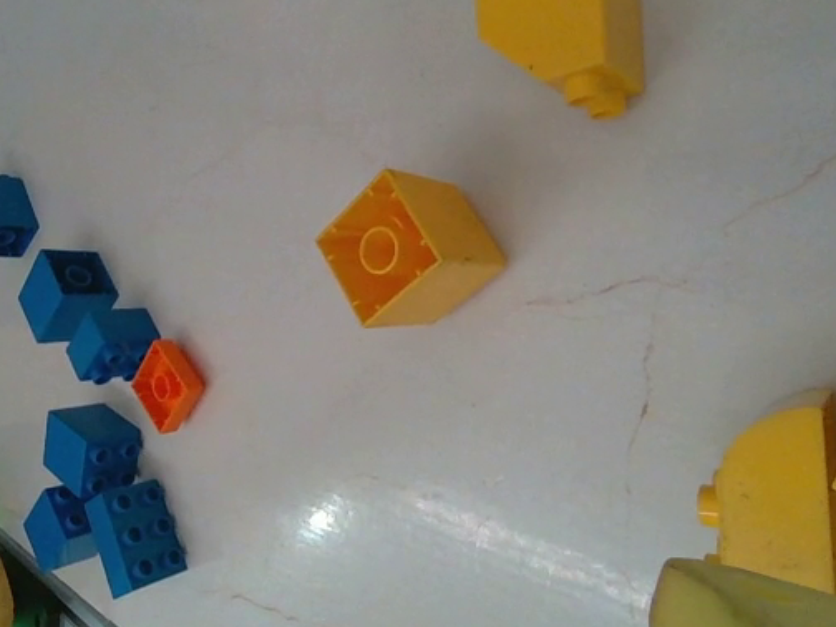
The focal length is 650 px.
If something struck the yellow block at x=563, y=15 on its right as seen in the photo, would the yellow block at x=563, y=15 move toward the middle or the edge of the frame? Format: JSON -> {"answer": "the middle"}
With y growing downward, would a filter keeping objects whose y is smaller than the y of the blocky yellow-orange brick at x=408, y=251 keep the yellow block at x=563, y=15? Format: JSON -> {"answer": "yes"}
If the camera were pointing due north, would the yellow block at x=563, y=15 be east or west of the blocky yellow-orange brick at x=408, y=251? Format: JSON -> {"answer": "east"}
